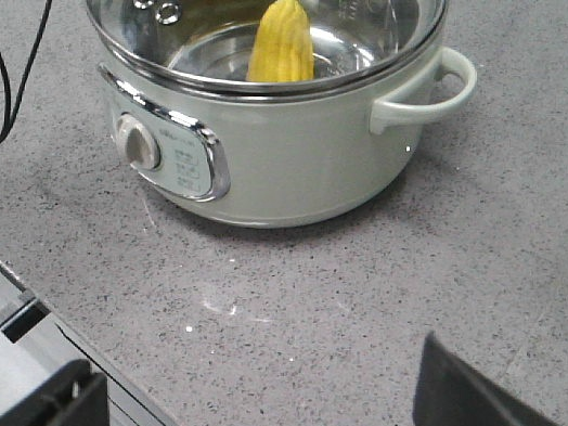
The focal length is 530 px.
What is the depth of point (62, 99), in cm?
51.6
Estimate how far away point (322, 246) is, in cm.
40.2
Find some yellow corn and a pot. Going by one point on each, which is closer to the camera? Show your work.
Yellow corn: at (281, 53), depth ≈ 39.0 cm
Pot: at (243, 152), depth ≈ 32.5 cm
Comparison: 32.5 < 39.0
Answer: pot
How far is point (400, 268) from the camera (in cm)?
38.9
